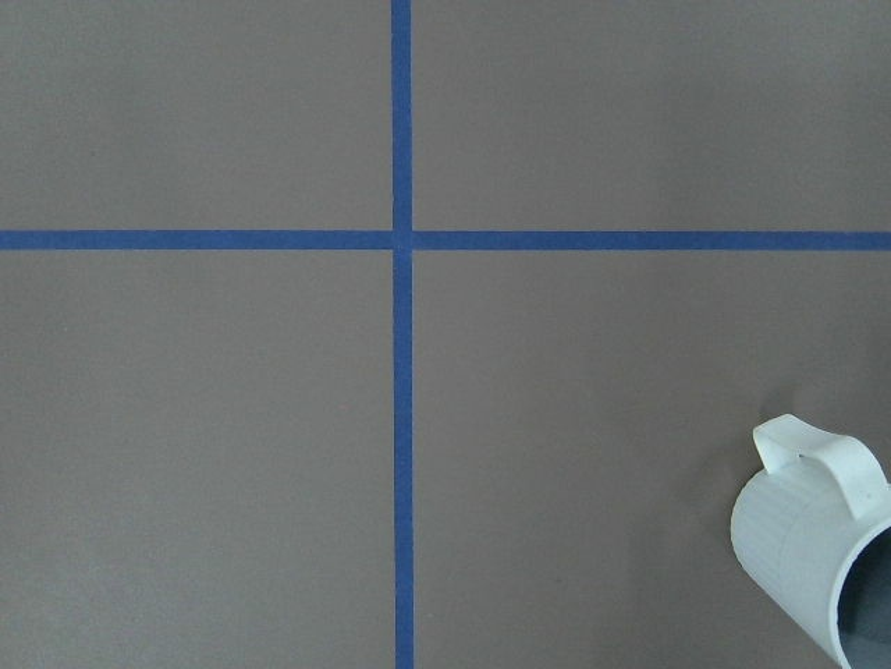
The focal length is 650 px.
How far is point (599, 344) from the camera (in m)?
0.342
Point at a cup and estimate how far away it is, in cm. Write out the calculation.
Position in the image: (815, 535)
Edges: (810, 425), (810, 637)
Size in the image = 637 − 425 = 212 px
Real size ≈ 9.2 cm
Depth = focal length × real size / size in the image = 650 × 9.2 / 212 = 28.2 cm
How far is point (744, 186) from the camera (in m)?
0.337
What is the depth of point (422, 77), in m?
0.331
